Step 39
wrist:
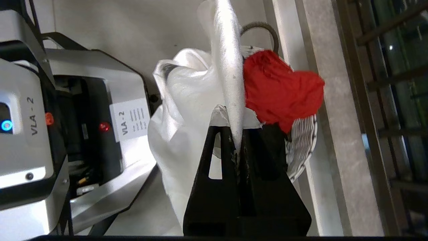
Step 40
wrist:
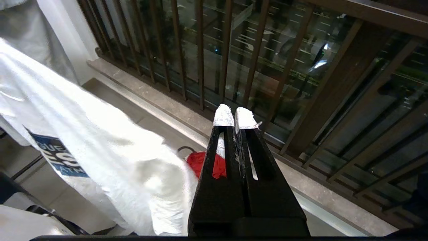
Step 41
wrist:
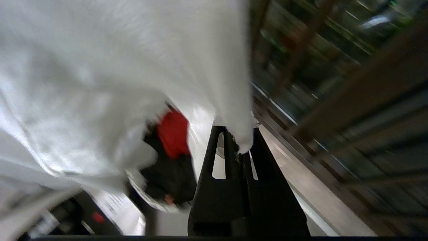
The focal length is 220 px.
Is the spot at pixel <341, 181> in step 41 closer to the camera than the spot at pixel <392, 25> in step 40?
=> no
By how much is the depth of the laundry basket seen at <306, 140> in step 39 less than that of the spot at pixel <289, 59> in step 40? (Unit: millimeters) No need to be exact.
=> 203 mm
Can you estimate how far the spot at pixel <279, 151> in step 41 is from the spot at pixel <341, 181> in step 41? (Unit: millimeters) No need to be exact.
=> 222 mm
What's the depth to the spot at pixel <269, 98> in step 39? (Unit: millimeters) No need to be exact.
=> 508 mm
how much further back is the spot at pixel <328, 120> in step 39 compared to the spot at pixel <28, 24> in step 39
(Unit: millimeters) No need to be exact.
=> 215 mm
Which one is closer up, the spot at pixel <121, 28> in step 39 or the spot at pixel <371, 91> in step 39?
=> the spot at pixel <371, 91> in step 39
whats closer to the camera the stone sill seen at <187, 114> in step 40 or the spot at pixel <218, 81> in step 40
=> the spot at pixel <218, 81> in step 40
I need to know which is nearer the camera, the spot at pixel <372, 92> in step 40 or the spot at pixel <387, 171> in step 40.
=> the spot at pixel <372, 92> in step 40
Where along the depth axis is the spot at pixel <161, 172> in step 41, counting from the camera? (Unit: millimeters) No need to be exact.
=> 750 mm
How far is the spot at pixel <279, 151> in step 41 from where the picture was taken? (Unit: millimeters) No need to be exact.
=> 808 mm
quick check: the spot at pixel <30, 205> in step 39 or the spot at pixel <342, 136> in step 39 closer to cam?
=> the spot at pixel <30, 205> in step 39
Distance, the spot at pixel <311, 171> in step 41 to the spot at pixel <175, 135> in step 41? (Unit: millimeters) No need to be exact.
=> 502 mm
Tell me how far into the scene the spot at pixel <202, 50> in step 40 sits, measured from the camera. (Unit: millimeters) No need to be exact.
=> 972 mm
